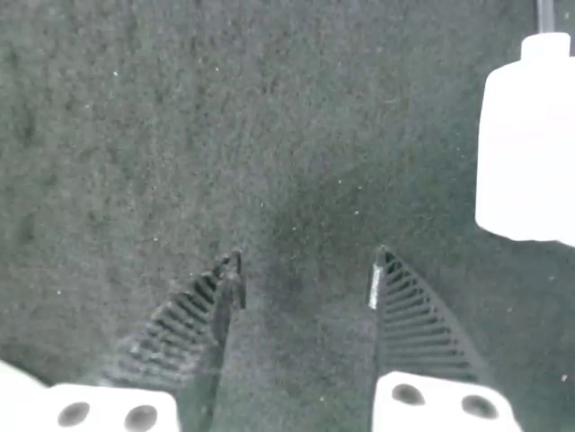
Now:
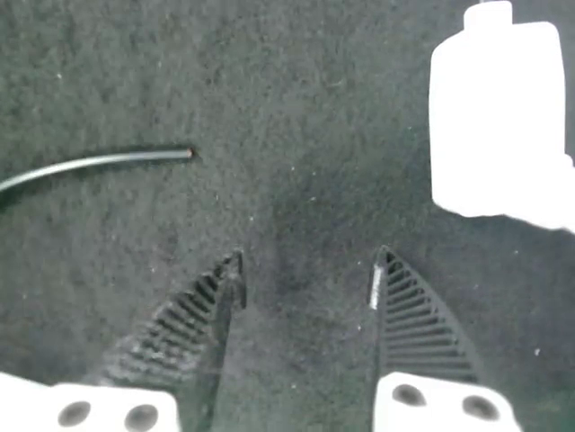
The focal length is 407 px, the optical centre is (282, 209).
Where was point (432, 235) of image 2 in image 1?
[471, 256]
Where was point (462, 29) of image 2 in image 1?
[518, 59]
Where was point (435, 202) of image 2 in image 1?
[478, 223]
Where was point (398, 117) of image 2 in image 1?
[448, 137]
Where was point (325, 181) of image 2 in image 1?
[370, 195]
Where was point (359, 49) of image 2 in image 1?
[415, 69]
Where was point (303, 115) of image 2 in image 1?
[354, 129]
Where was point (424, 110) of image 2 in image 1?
[474, 132]
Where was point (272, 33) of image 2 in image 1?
[331, 47]
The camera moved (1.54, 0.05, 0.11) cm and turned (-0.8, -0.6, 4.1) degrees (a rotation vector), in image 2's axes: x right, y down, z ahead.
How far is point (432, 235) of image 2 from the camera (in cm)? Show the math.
Match in image 1: (471, 256)
Lens distortion: small
Without the rotation = (471, 256) rotated by (0.8, 0.6, -4.1) degrees = (479, 237)
Shift in x = 479 - 432 = 47 px
Pixels from centre = 479 - 282 = 197 px
Depth = (focal length · move right - pixels from centre · move ahead) / shift = (407 · 1.54 - 197 · 0.11) / 47 = (626.78 - 21.67) / 47 = 605.11 / 47 = 12.9 cm
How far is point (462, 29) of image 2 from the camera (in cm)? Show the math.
Match in image 1: (518, 59)
Lens distortion: small
Without the rotation = (518, 59) rotated by (0.8, 0.6, -4.1) degrees = (513, 35)
Shift in x = 513 - 462 = 51 px
Pixels from centre = 513 - 282 = 231 px
Depth = (focal length · move right - pixels from centre · move ahead) / shift = (407 · 1.54 - 231 · 0.11) / 51 = (626.78 - 25.41) / 51 = 601.37 / 51 = 11.8 cm
